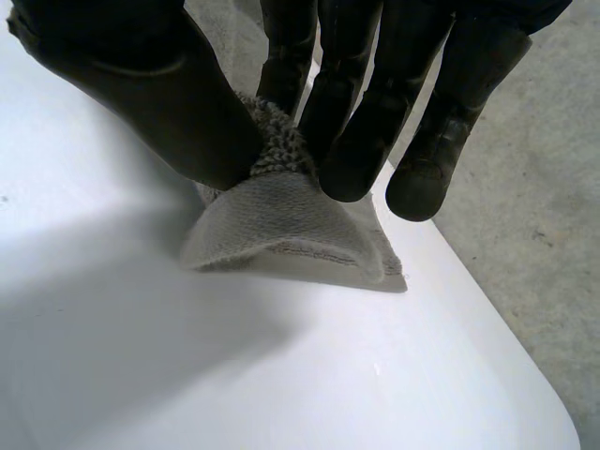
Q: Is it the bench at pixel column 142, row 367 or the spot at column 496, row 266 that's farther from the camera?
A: The spot at column 496, row 266.
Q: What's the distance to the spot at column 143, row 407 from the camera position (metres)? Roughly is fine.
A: 0.14 metres.
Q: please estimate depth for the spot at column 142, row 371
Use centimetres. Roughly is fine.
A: 14 centimetres.
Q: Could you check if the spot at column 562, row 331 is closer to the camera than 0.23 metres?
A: No.
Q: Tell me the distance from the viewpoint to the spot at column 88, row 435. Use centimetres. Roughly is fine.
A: 12 centimetres.
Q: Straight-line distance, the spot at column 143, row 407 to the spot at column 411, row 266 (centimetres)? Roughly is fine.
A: 31 centimetres.
